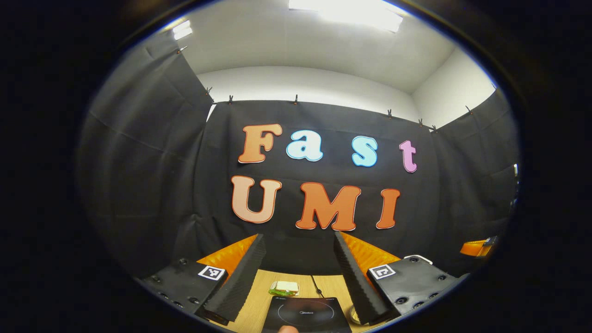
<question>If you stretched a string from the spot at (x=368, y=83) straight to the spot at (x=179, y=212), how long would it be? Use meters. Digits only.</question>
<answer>3.57</answer>
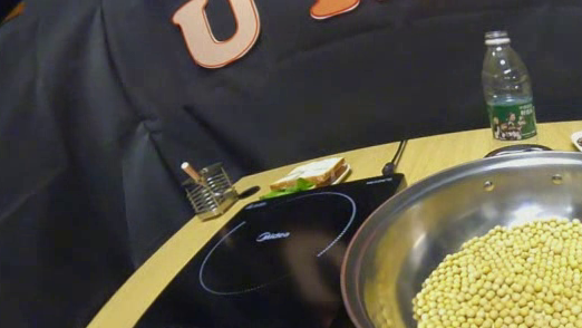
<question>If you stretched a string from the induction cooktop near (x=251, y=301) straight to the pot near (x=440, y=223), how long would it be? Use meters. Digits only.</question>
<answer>0.17</answer>
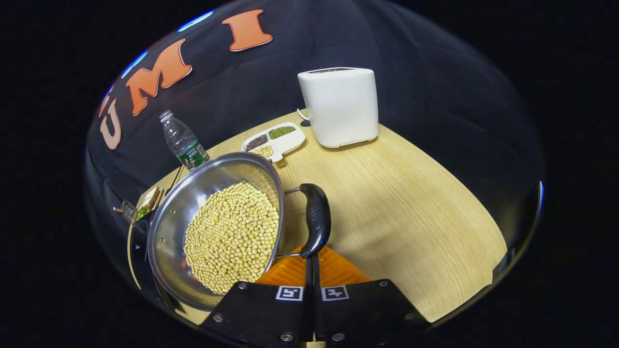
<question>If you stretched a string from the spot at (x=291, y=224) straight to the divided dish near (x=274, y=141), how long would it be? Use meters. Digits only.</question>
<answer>0.23</answer>
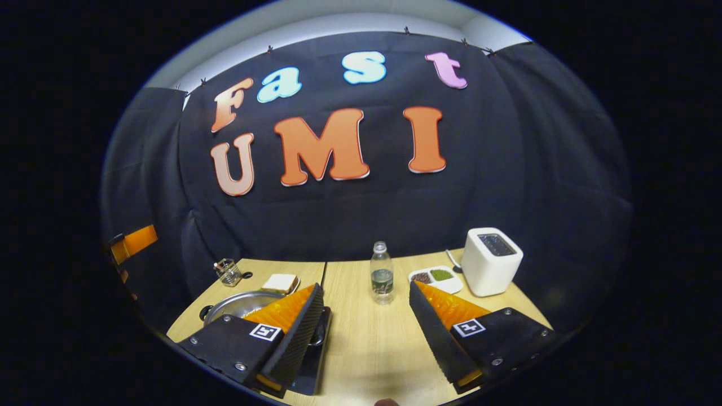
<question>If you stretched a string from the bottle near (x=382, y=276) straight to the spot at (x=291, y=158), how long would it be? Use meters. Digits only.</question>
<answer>0.56</answer>
